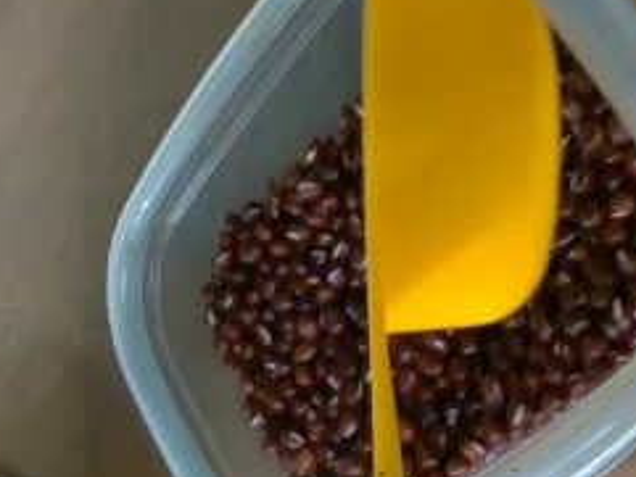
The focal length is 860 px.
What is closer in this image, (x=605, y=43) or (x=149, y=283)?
(x=605, y=43)

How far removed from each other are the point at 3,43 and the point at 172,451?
0.838ft

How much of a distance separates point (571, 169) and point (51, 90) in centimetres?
27.1

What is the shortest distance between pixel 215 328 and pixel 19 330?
220 mm

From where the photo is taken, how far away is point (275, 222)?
234 millimetres

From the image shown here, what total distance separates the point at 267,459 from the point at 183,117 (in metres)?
0.093

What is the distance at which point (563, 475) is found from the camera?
0.153 m

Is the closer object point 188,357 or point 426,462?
point 426,462

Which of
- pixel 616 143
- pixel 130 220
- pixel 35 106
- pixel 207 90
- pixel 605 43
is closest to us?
pixel 605 43

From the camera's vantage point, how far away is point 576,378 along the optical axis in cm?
18.3

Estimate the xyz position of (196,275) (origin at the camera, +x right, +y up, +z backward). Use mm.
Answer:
(-33, -11, -243)

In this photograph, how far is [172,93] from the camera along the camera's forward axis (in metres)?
0.335

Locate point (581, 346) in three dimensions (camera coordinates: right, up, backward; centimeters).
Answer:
(5.8, -2.4, -18.3)

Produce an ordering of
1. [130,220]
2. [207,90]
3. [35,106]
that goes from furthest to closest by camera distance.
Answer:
[35,106]
[130,220]
[207,90]

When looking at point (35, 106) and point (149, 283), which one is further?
point (35, 106)

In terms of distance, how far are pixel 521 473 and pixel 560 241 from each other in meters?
0.055

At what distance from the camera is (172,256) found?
237 millimetres

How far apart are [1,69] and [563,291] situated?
0.318m

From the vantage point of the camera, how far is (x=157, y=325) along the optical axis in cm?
23.9

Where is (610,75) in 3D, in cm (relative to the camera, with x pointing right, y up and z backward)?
(4.8, 2.7, -13.6)

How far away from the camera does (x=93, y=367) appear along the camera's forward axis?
1.288 feet

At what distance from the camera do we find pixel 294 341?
0.234m

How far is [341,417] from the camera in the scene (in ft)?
0.721
